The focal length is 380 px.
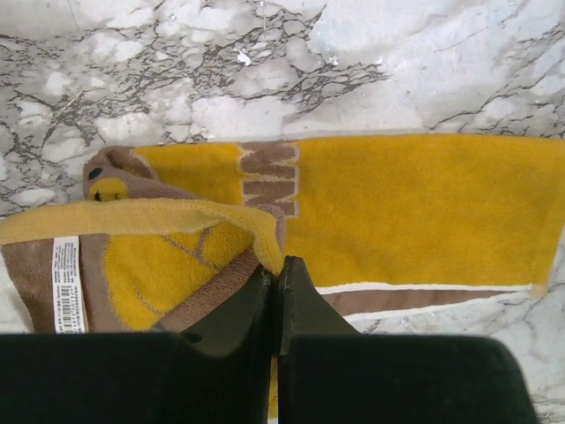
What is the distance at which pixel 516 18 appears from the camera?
0.786 feet

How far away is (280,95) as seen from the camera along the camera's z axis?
9.57 inches

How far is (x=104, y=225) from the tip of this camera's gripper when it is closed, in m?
0.086

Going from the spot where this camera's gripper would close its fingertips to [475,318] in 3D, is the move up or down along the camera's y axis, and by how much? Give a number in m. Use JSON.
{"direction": "down", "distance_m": 0.065}

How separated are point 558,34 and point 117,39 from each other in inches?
11.00

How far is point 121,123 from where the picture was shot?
0.790 feet

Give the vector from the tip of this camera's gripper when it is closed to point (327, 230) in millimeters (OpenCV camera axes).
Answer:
(31, -7, 111)

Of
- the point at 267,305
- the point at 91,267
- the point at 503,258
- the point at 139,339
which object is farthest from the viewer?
the point at 503,258

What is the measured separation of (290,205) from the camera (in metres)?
0.255

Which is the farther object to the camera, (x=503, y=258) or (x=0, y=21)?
(x=503, y=258)

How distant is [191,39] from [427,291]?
0.237 metres

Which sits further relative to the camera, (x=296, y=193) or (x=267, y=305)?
(x=296, y=193)

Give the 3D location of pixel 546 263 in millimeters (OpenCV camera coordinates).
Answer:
(198, 39, 276)

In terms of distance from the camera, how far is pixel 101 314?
0.595ft

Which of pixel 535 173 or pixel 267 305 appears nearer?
pixel 267 305

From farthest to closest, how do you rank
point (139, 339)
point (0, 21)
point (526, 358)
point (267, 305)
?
point (526, 358) > point (0, 21) > point (267, 305) > point (139, 339)

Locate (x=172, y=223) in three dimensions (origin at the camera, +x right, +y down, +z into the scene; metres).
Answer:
(-0.049, 0.005, 0.173)

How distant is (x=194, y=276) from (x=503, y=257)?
224 millimetres

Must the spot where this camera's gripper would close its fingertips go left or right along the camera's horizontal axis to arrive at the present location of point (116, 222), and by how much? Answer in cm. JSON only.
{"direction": "left", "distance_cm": 7.5}

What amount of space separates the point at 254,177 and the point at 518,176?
0.584 feet

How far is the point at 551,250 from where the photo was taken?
0.274 meters

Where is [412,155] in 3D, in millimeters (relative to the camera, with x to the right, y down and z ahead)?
(86, -37, 248)

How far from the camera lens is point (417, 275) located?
27.2 centimetres

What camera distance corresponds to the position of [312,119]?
0.248m

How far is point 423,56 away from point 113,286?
0.737ft

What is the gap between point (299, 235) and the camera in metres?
0.260

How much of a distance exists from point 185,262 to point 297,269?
0.069m
